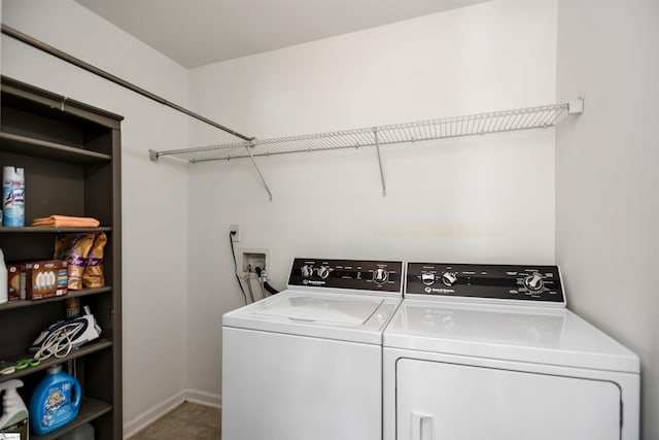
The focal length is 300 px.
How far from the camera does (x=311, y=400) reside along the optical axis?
1156 mm

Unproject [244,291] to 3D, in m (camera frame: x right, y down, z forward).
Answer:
(-0.66, 0.55, 2.29)

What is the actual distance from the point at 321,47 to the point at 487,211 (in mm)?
1583

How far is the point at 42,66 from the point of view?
1.60 metres

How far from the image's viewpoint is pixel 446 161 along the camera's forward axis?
1.81 metres

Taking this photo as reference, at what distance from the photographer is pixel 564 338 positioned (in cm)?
103

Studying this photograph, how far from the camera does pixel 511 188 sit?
169cm

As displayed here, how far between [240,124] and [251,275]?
3.89 feet

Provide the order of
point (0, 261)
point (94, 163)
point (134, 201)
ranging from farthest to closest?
point (134, 201)
point (94, 163)
point (0, 261)

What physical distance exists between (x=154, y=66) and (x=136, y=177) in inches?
34.5

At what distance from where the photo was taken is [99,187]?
1.68m

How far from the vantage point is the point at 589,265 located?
1.27m

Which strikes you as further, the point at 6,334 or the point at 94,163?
the point at 94,163

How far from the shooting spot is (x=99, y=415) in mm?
1560

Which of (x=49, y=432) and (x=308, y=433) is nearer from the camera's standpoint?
(x=308, y=433)

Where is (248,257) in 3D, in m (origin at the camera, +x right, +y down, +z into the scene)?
(-0.63, 0.29, 2.30)

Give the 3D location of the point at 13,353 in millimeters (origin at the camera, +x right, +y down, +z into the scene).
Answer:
(-1537, 652, 1445)

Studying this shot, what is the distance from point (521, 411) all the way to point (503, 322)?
36cm

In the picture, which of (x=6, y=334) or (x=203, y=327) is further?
(x=203, y=327)

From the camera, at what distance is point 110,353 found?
5.31ft

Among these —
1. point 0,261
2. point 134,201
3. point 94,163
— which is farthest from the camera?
point 134,201

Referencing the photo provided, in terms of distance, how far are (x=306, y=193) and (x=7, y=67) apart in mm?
1677

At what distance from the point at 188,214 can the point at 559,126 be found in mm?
2615
